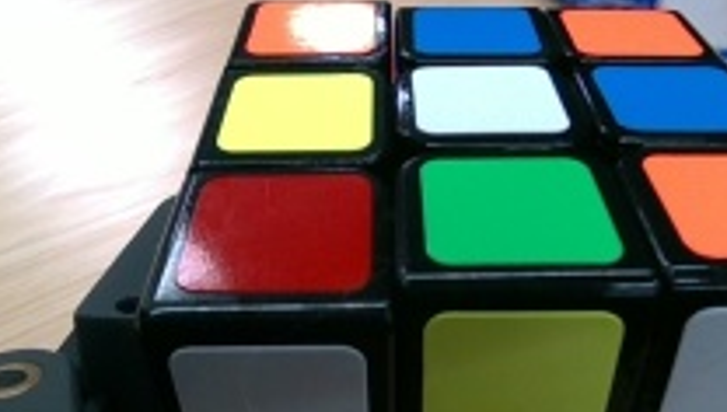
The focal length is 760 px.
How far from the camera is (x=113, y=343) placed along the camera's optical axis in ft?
0.23

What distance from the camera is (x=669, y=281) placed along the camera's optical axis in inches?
2.09

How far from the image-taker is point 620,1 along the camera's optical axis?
29.7 centimetres

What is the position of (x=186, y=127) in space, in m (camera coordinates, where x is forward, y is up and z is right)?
(0.266, 0.027, -0.061)

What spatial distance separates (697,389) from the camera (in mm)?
59

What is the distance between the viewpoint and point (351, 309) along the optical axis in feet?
0.18

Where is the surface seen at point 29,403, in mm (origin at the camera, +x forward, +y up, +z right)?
(67, -17, -29)

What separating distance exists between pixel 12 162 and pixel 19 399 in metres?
0.21

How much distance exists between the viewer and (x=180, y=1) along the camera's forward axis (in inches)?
13.05

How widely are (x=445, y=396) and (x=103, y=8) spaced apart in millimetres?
309

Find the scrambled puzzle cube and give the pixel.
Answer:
(519, 312)

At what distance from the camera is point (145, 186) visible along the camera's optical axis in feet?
0.80

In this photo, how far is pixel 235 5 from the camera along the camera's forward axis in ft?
1.08
